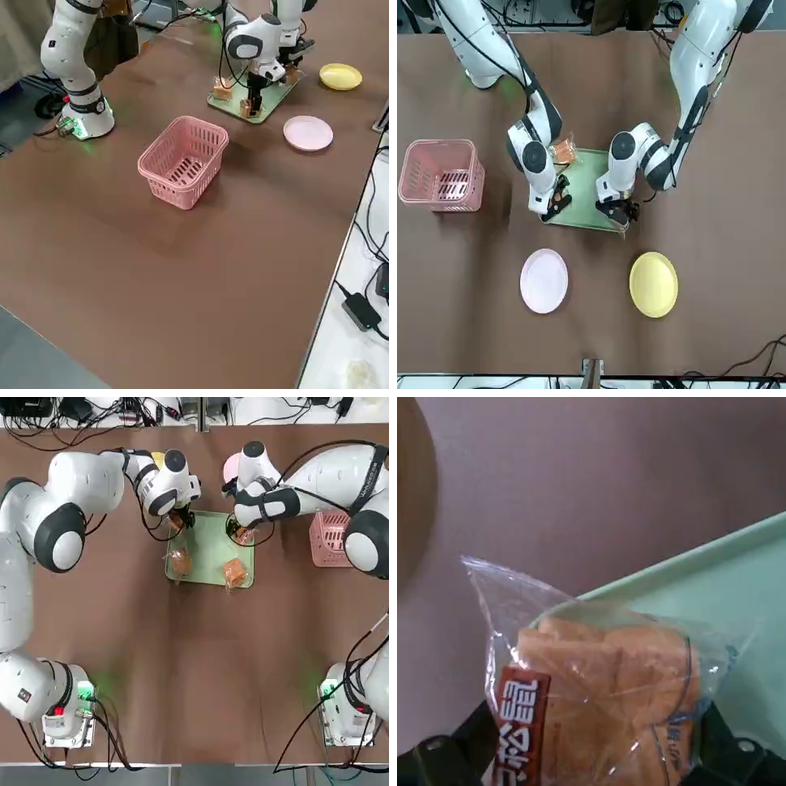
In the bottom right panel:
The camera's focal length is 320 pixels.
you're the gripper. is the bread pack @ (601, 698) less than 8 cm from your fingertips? Yes
